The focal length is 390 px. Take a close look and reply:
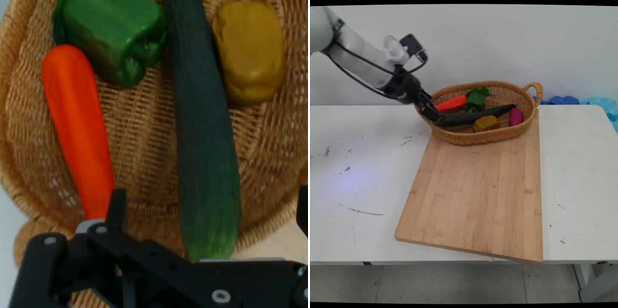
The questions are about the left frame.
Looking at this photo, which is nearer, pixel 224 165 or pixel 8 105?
pixel 224 165

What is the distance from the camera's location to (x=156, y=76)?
348 millimetres

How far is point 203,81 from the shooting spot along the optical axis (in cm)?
27.5

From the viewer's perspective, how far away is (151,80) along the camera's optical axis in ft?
1.137

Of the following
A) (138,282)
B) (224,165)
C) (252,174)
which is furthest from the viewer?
(252,174)

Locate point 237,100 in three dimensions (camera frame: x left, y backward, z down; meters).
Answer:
(-0.066, -0.310, -0.043)

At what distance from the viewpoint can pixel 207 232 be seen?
23.8 cm

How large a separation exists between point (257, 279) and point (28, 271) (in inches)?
2.58

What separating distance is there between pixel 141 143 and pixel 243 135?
0.282ft

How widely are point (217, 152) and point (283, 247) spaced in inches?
4.69

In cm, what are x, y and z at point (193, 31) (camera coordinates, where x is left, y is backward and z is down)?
(-3.0, -29.6, -9.3)

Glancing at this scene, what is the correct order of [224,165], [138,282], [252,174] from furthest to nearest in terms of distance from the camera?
[252,174] → [224,165] → [138,282]

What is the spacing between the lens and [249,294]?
0.342 ft

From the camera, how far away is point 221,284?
0.099 m

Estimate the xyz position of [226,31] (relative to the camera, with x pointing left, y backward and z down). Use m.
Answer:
(-0.057, -0.308, -0.096)

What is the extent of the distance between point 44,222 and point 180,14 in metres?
0.187

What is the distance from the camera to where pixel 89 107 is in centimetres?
30.0

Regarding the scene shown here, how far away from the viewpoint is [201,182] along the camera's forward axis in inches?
9.79

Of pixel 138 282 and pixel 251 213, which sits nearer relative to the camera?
pixel 138 282

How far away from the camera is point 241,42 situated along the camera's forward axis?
0.993 feet

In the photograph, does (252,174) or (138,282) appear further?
(252,174)

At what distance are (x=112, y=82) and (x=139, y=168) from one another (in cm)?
8.1

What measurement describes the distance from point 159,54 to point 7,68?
127 mm
